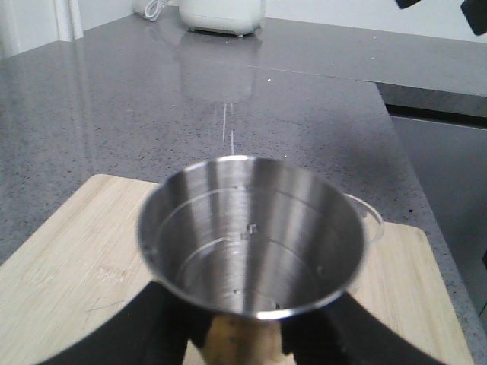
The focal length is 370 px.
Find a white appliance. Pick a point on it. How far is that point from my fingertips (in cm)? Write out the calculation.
Where the fingertips would meet: at (242, 273), depth ≈ 11.6 cm
White appliance: at (233, 17), depth ≈ 89.2 cm
Forward = object depth - fingertip depth = 89.2 - 11.6 = 77.6 cm
Right of the fingertips ≈ -2.3 cm
Down from the fingertips ≈ -38.8 cm
Distance = √(forward² + right² + down²) = √(77.6² + (-2.3)² + (-38.8)²) = 86.8 cm
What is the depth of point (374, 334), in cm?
7.1
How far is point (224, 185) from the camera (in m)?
0.100
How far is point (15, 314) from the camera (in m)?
0.205
